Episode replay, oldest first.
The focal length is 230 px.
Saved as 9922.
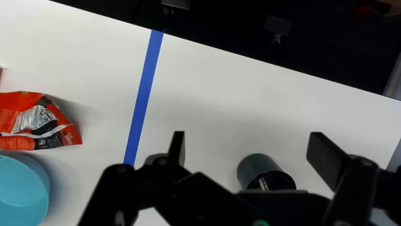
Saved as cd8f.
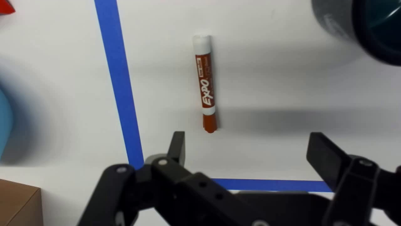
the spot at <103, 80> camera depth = 11.3 in.
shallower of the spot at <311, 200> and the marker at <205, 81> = The spot at <311, 200>.
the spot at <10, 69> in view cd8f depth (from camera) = 11.3 in.
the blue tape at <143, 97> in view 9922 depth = 18.8 in.
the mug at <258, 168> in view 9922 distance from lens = 18.5 in.
